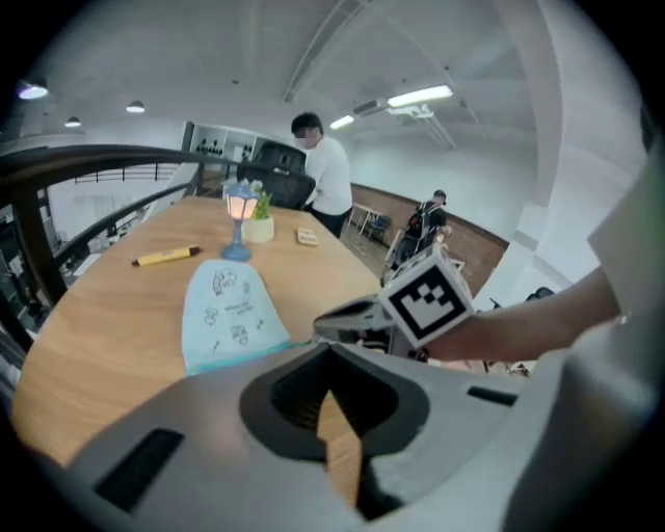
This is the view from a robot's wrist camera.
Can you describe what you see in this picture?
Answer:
A gripper is held over a wooden table with several small items on it, in a white-walled room where two people are standing in the background and another person's arm reaches in from the right.
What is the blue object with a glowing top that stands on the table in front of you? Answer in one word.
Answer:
Lamp
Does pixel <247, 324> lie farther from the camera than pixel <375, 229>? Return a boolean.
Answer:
False
